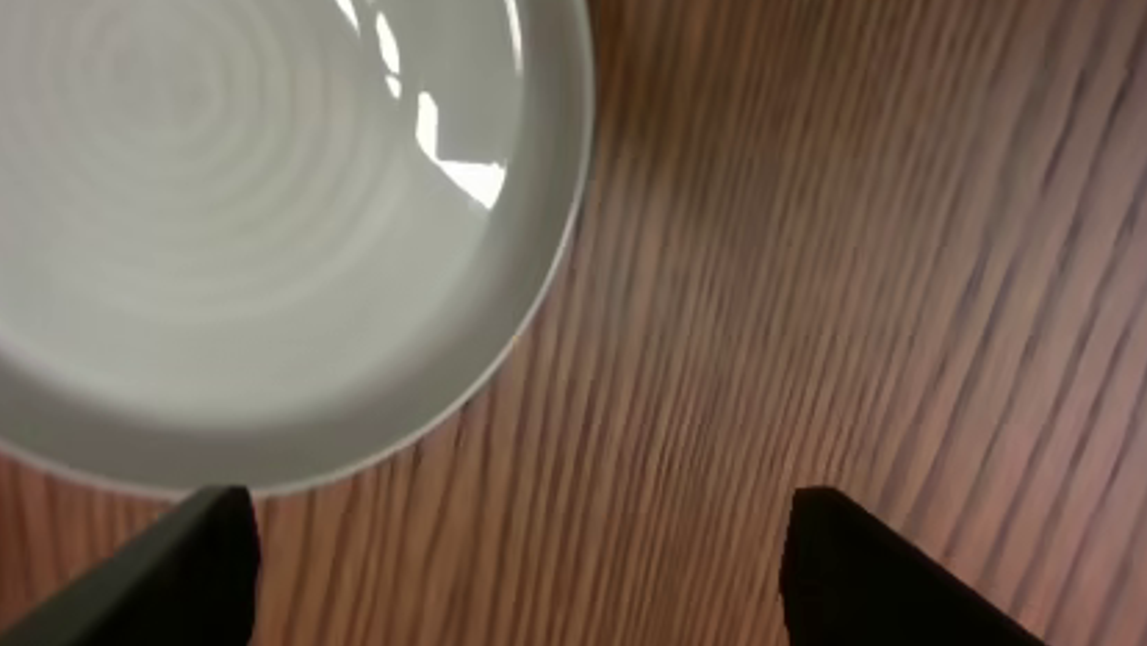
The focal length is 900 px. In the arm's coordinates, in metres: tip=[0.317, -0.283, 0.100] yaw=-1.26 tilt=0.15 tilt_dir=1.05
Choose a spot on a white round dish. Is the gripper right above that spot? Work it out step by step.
White round dish: pixel (134, 4)
Where the gripper would land: (554, 225)
Offset right in the image ≈ -0.088 m
Offset up in the image ≈ 0.045 m
Image right, in the arm's axes = (cos(yaw), sin(yaw)) = (cos(-1.26), sin(-1.26)) = (0.306, -0.952)
Image up, in the arm's axes = (-sin(yaw), cos(yaw)) = (0.952, 0.306)
Move = offset right × image right + offset up × image up = -0.088 × (0.306, -0.952) + 0.045 × (0.952, 0.306) = (0.016, 0.098) m
Target = tip + move = (0.317, -0.283) + (0.016, 0.098) = (0.333, -0.185) m
Distance to move = √(0.016² + 0.098²) = 0.099 m
Lined up (within 0.02 m)? 0.099 ≥ 0.02, so no
